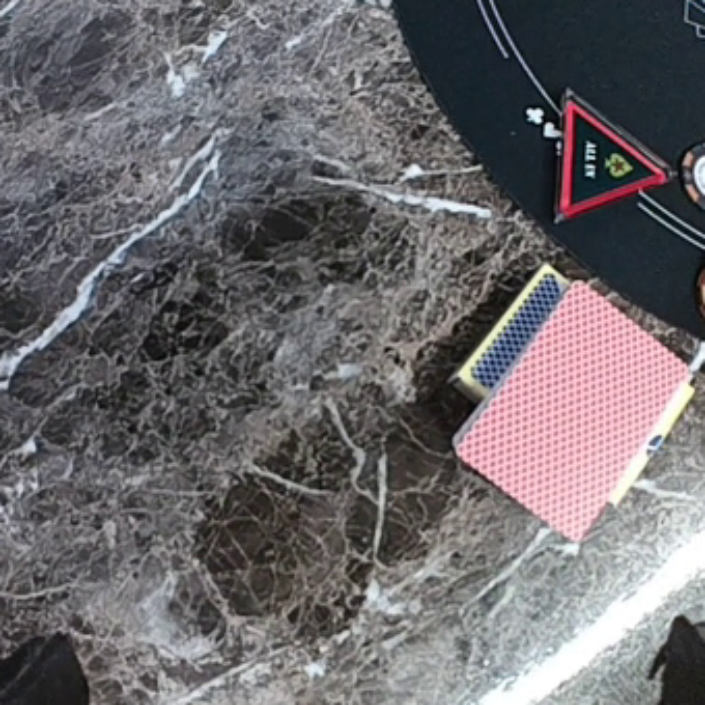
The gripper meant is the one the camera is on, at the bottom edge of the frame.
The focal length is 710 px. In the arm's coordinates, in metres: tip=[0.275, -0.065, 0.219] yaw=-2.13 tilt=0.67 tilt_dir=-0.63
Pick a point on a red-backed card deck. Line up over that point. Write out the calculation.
Red-backed card deck: pixel (560, 430)
Where the gripper would land: (343, 549)
Gap right in the picture ~ 0.086 m
Gap up in the picture ~ 0.047 m
Picture right, in the arm's axes = (cos(yaw), sin(yaw)) = (cos(-2.13), sin(-2.13)) = (-0.531, -0.848)
Picture up, in the arm's axes = (-sin(yaw), cos(yaw)) = (0.848, -0.531)
Move = gap right * picture right + gap up * picture up = 0.086 * (-0.531, -0.848) + 0.047 * (0.848, -0.531) = (-0.006, -0.098) m
Target = tip + move = (0.275, -0.065) + (-0.006, -0.098) = (0.269, -0.163) m
Length of the move = sqrt((-0.006)**2 + (-0.098)**2) = 0.098 m
Lined up before the move (within 0.02 m)? 0.098 >= 0.02, so no
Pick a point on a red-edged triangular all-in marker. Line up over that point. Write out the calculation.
Red-edged triangular all-in marker: pixel (606, 164)
Where the gripper would land: (343, 549)
Gap right in the picture ~ 0.130 m
Gap up in the picture ~ 0.176 m
Picture right, in the arm's axes = (cos(yaw), sin(yaw)) = (cos(-2.13), sin(-2.13)) = (-0.531, -0.848)
Picture up, in the arm's axes = (-sin(yaw), cos(yaw)) = (0.848, -0.531)
Move = gap right * picture right + gap up * picture up = 0.130 * (-0.531, -0.848) + 0.176 * (0.848, -0.531) = (0.080, -0.204) m
Target = tip + move = (0.275, -0.065) + (0.080, -0.204) = (0.355, -0.269) m
Length of the move = sqrt(0.080**2 + (-0.204)**2) = 0.219 m
Lined up before the move (within 0.02 m)? 0.219 >= 0.02, so no
